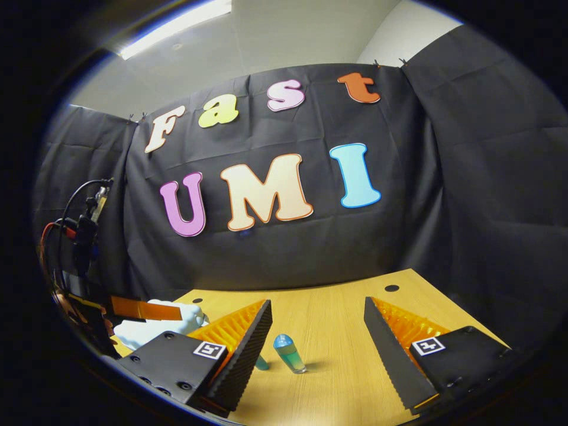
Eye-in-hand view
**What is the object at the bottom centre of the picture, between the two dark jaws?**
It is a small bottle-like container with a blue top and a greenish lower part.

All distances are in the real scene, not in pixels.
**Can you measure the spot at x=233, y=174 to the spot at x=390, y=163?**
My estimate is 695 mm.

**Can you estimate how far the worktop at x=328, y=313 is from the spot at x=271, y=92?**
The distance is about 1190 mm.

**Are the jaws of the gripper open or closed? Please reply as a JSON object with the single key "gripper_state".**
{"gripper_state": "open"}

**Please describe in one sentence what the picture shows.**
A fisheye view shows a gripper above a wooden table bearing a few objects, with black curtains behind it displaying colourful letters that read "Fast UMI".

**At what distance from the camera does the worktop at x=328, y=313 appear?**
Its depth is about 545 mm.

